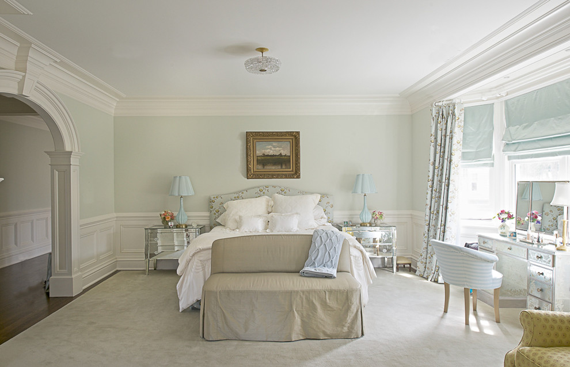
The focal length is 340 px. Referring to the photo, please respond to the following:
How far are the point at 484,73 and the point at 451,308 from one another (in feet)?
8.73

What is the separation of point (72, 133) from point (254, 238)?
2.83 metres

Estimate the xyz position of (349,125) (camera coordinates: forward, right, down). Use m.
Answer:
(5.81, 1.10, -0.98)

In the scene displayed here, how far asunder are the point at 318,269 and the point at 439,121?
117 inches

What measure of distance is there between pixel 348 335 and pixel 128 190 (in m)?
4.30

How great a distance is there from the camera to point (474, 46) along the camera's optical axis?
136 inches

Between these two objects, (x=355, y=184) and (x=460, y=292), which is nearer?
(x=460, y=292)

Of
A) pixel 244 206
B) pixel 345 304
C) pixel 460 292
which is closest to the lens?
pixel 345 304

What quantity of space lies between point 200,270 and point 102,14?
2615 millimetres

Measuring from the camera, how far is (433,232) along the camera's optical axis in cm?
487

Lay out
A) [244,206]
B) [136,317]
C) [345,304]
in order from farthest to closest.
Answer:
[244,206] → [136,317] → [345,304]

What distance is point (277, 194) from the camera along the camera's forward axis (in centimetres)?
553

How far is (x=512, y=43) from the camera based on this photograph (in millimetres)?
3299

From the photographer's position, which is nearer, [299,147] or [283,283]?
[283,283]

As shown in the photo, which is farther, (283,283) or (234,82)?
(234,82)

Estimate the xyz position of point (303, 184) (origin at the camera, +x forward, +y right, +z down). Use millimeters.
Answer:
(5797, 308, 24)

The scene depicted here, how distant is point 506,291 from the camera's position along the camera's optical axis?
13.5ft

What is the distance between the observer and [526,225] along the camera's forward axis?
3.88m

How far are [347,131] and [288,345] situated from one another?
12.5 ft

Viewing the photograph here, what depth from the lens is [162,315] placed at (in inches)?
145

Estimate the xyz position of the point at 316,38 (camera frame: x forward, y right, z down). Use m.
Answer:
(3.29, 0.31, -1.40)

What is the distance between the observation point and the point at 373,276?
12.7 feet

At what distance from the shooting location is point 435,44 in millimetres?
3457
